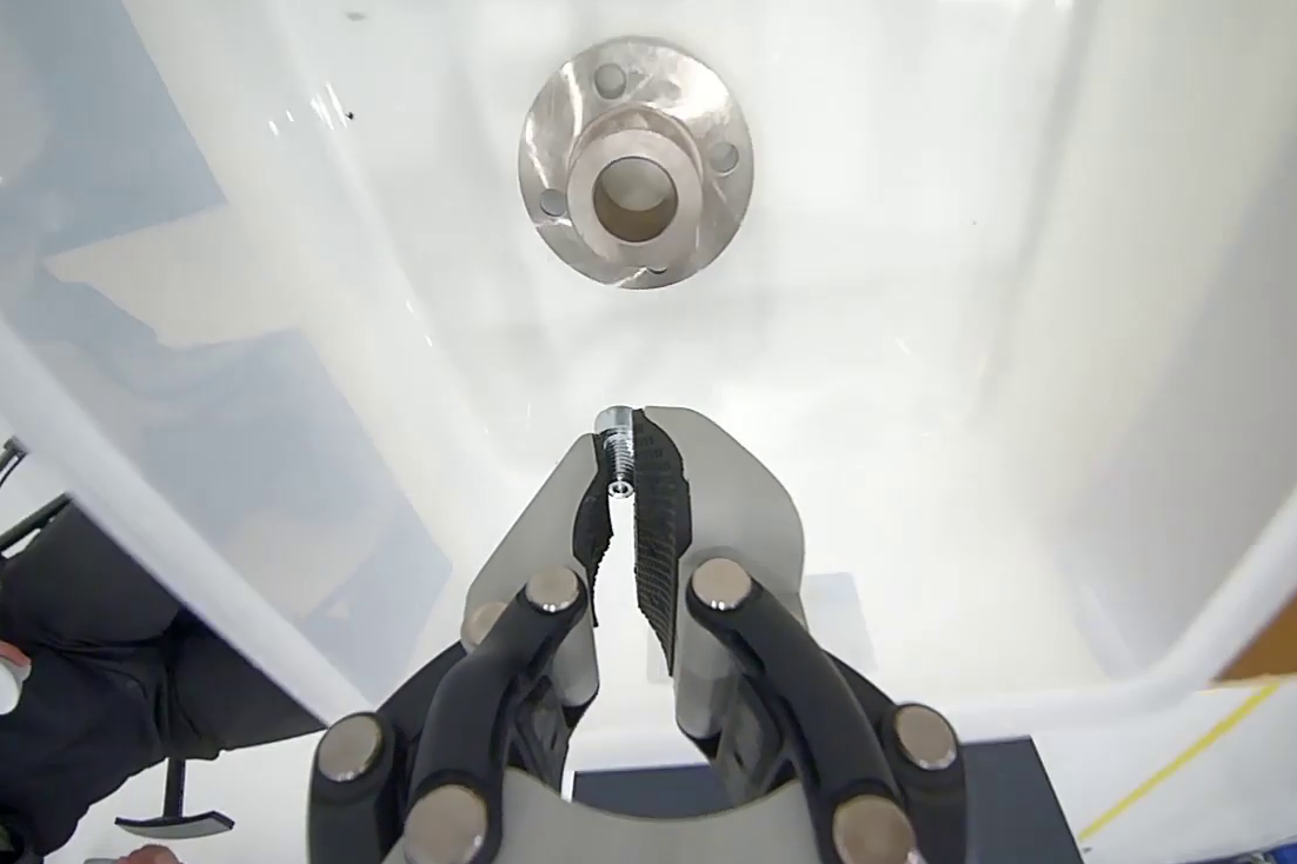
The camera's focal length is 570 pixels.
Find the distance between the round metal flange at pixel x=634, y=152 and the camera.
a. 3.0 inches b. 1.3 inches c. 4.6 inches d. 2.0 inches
c
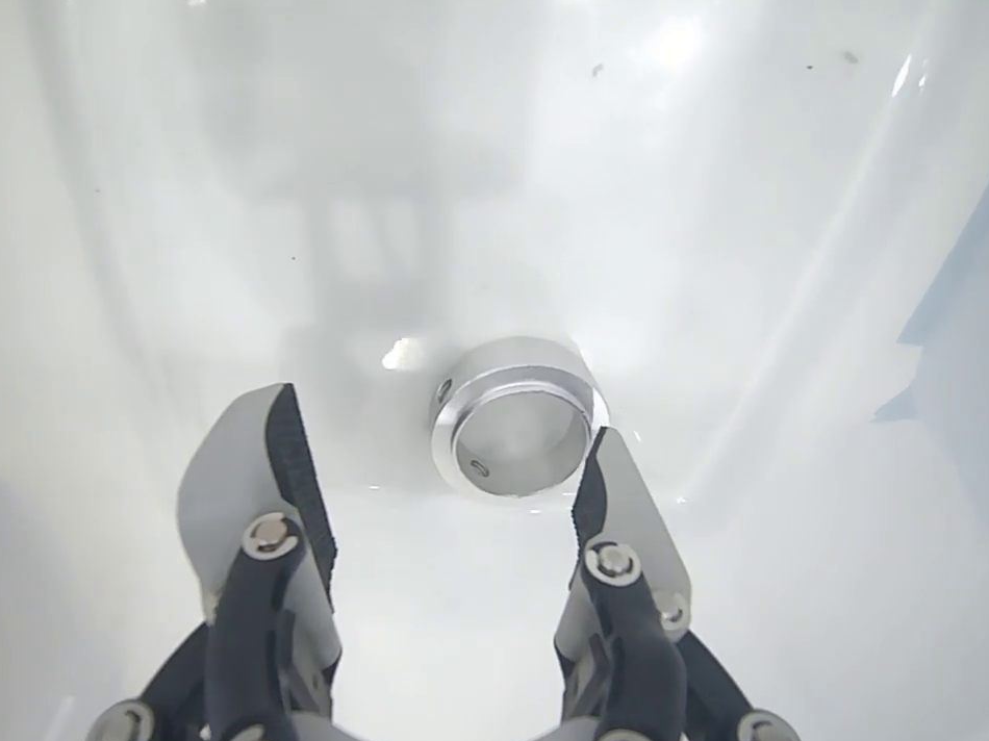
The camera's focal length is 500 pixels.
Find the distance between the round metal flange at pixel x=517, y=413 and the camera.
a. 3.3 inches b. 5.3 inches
b
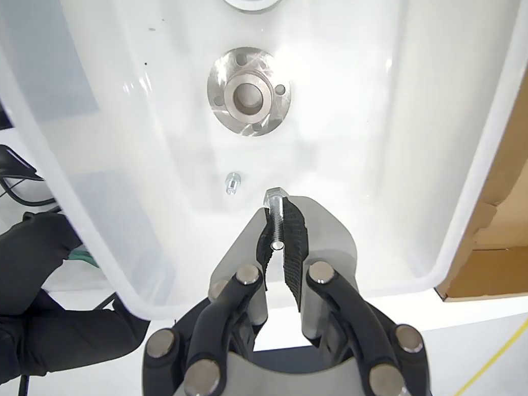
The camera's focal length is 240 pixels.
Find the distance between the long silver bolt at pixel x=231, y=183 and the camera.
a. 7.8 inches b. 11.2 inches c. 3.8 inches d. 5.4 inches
a
